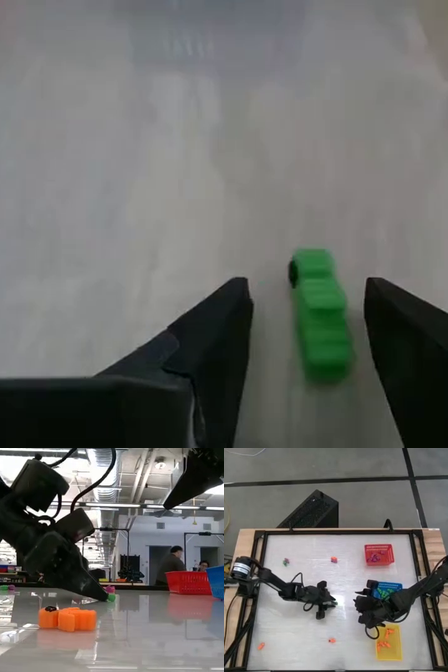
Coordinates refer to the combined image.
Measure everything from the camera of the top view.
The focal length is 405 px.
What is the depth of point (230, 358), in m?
0.08
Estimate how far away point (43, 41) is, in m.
0.17
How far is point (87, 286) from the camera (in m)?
0.11
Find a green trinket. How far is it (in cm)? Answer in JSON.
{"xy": [320, 329], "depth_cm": 10.3}
